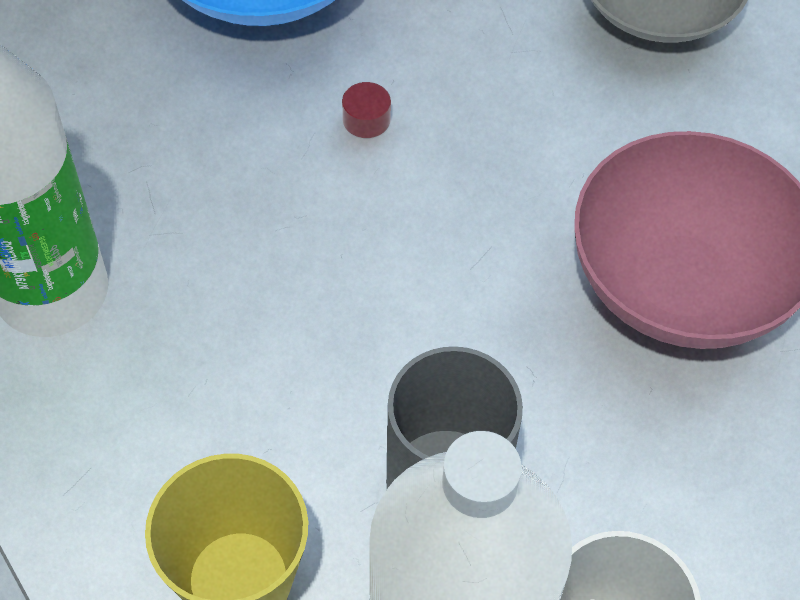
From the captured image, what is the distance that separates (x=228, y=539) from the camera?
857 mm

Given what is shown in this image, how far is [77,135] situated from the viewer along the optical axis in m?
1.019

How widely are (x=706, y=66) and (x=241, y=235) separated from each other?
37.2 centimetres

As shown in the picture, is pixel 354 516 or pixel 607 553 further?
pixel 354 516

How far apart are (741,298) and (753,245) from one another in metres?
0.041

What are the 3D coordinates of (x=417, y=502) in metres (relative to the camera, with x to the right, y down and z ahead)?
(0.007, 0.083, 0.586)

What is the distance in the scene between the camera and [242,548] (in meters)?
0.854

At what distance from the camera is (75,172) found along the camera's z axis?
0.850 metres

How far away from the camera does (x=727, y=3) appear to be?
1.073m

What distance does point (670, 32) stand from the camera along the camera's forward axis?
107.3 centimetres

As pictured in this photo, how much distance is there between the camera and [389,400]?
792mm

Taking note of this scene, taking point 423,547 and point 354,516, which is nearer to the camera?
point 423,547

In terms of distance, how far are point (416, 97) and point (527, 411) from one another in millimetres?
266

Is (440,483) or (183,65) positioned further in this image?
(183,65)

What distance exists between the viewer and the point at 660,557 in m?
0.761

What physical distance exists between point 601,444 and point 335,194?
0.258m

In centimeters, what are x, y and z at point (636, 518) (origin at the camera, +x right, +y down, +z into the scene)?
(14.5, 13.4, 87.3)
